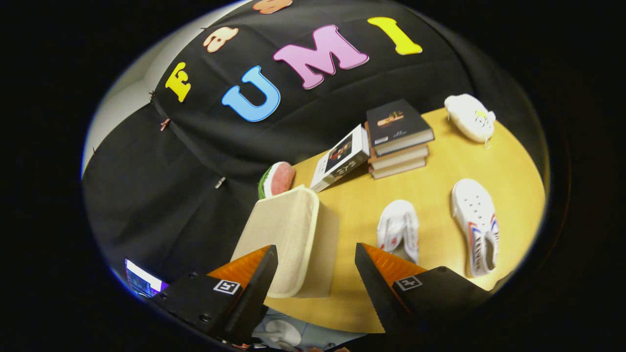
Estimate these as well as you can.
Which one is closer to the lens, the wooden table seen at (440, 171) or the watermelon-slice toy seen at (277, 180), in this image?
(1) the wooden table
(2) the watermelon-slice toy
(1)
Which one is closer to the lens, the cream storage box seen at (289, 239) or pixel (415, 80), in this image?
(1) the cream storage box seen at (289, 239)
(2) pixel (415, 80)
(1)
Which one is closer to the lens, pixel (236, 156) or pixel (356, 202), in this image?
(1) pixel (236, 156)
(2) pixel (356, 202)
(2)
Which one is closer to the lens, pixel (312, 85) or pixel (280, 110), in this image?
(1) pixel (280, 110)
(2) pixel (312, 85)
(2)
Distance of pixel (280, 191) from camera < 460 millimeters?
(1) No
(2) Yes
(1)
